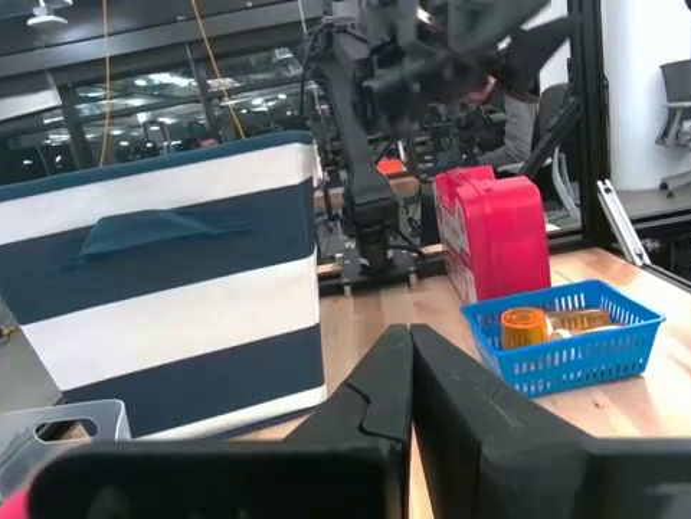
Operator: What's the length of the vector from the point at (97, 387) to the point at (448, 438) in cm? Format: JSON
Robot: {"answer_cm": 45.0}
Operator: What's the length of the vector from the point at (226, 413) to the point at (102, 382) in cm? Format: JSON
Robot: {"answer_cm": 11.5}
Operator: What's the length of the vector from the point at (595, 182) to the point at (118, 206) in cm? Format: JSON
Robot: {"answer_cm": 66.3}
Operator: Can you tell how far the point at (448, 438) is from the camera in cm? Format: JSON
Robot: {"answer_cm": 7.1}
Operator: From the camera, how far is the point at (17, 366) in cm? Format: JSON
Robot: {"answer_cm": 325.1}
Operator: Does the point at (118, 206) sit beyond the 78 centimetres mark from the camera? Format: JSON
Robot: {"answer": false}
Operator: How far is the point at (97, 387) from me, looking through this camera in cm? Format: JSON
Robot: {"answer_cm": 43.8}
